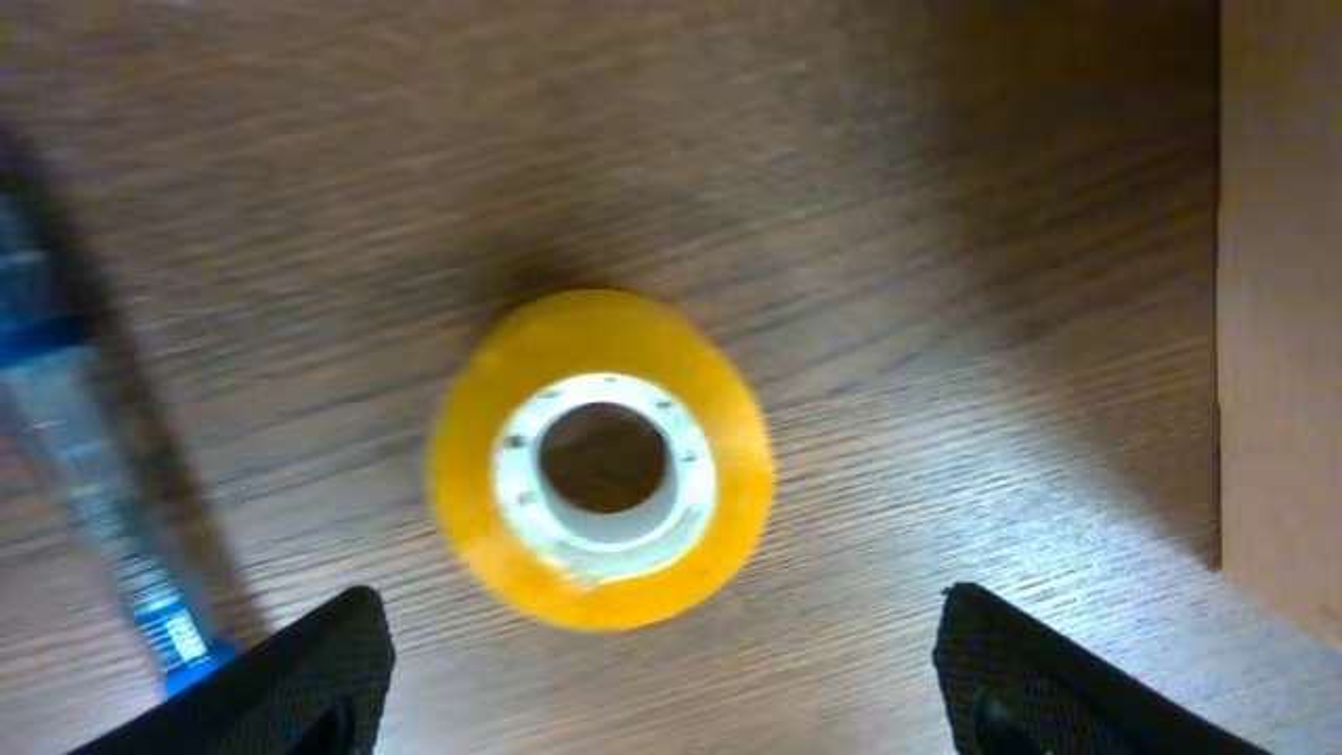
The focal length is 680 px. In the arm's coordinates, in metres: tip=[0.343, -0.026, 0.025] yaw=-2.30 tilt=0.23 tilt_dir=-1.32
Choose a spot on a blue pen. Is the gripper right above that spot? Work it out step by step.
Blue pen: pixel (95, 493)
Spot straight below the gripper: (652, 555)
Offset right in the image: about -0.087 m
Offset up in the image: about 0.012 m
Image right, in the arm's axes = (cos(yaw), sin(yaw)) = (cos(-2.30), sin(-2.30)) = (-0.666, -0.746)
Image up, in the arm's axes = (-sin(yaw), cos(yaw)) = (0.746, -0.666)
Move = offset right * image right + offset up * image up = -0.087 * (-0.666, -0.746) + 0.012 * (0.746, -0.666) = (0.067, 0.057) m
New position = tip + move = (0.343, -0.026) + (0.067, 0.057) = (0.410, 0.031) m
Distance to move = sqrt(0.067^2 + 0.057^2) = 0.088 m
Lined up (within 0.02 m)? 0.088 >= 0.02, so no
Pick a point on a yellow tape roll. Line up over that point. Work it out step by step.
Yellow tape roll: pixel (602, 462)
Spot straight below the gripper: (652, 555)
Offset right in the image: about -0.007 m
Offset up in the image: about 0.010 m
Image right, in the arm's axes = (cos(yaw), sin(yaw)) = (cos(-2.30), sin(-2.30)) = (-0.666, -0.746)
Image up, in the arm's axes = (-sin(yaw), cos(yaw)) = (0.746, -0.666)
Move = offset right * image right + offset up * image up = -0.007 * (-0.666, -0.746) + 0.010 * (0.746, -0.666) = (0.012, -0.001) m
New position = tip + move = (0.343, -0.026) + (0.012, -0.001) = (0.355, -0.027) m
Distance to move = sqrt(0.012^2 + (-0.001)^2) = 0.012 m
Lined up to begin with (within 0.02 m)? 0.012 < 0.02, so yes
